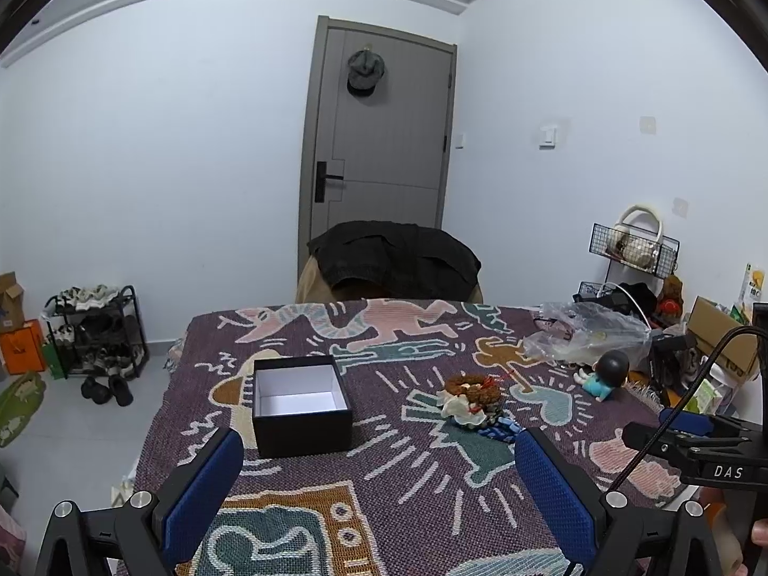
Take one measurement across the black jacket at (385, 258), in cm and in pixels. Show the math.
Physical span ≈ 50.0 cm
Endpoints: (308, 249), (479, 270)
Apparent span = √((479 - 308)² + (270 - 249)²) = 172 px
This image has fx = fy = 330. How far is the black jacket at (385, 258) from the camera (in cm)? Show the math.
Depth = focal length · physical span / apparent span = 330 · 50.0 / 172 = 95.9 cm
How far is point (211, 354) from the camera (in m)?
0.495
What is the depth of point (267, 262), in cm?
176.5
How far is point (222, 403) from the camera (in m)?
0.393
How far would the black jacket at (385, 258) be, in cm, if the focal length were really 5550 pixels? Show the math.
Depth = focal length · physical span / apparent span = 5550 · 50.0 / 172 = 1613.4 cm
